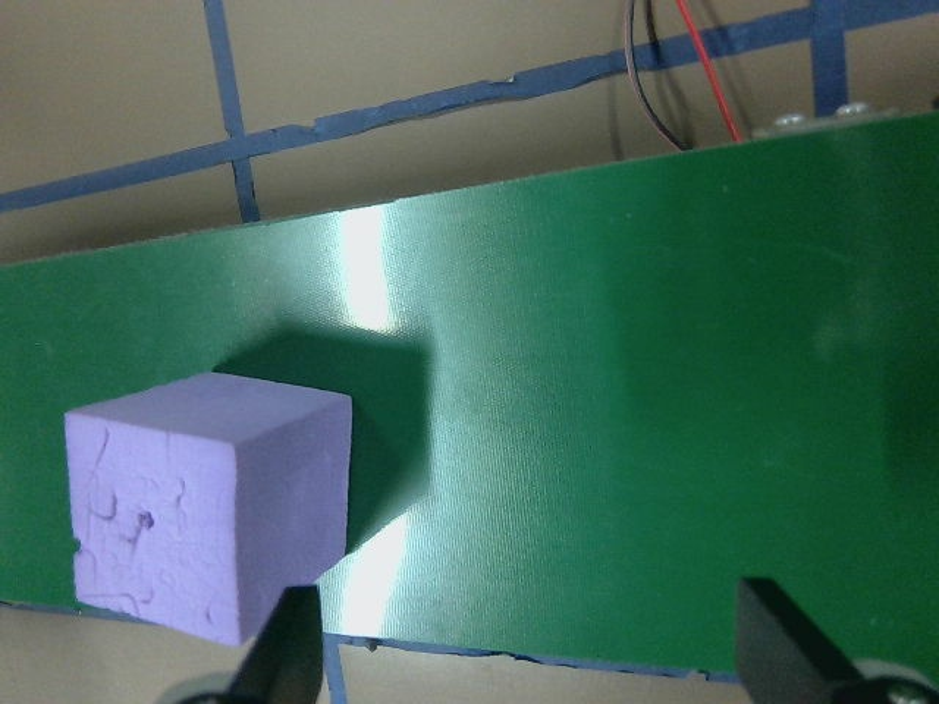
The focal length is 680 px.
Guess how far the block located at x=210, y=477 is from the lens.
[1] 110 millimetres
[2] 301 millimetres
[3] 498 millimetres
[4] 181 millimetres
[4] 181 millimetres
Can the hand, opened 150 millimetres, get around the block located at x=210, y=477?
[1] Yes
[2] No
[1] Yes
